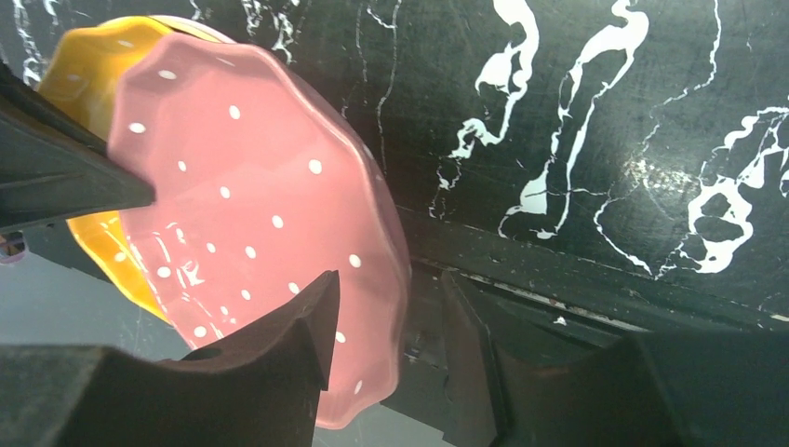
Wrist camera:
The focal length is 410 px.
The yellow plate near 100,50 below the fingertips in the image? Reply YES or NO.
NO.
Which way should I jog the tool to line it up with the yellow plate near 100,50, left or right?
Confirmed: left.
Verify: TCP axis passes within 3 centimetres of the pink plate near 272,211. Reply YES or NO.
NO
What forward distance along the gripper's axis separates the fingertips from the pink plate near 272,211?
50 millimetres.
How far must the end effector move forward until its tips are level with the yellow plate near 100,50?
Roughly 127 millimetres ahead of the tips.
